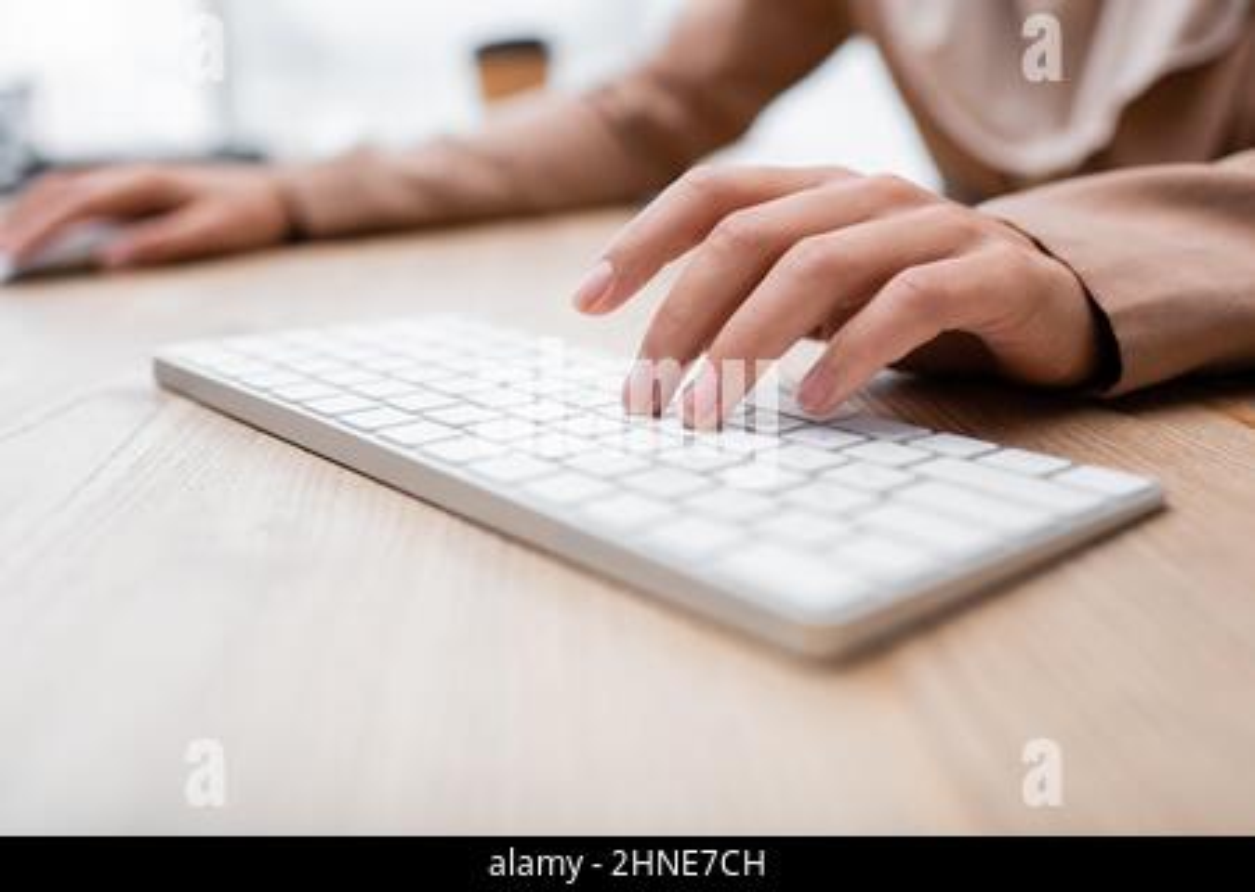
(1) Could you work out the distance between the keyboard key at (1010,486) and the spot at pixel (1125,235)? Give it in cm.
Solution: around 14.8 centimeters
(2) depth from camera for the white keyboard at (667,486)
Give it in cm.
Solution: around 44.3 centimeters
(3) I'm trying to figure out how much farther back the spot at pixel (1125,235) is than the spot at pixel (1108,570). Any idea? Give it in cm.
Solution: around 12.9 centimeters
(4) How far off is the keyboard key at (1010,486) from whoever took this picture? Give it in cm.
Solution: around 44.6 centimeters
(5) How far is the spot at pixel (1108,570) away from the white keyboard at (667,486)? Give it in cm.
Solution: around 11.1 centimeters
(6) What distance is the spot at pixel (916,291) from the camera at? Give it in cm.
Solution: around 50.1 centimeters
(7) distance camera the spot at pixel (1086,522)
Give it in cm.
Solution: around 43.4 centimeters
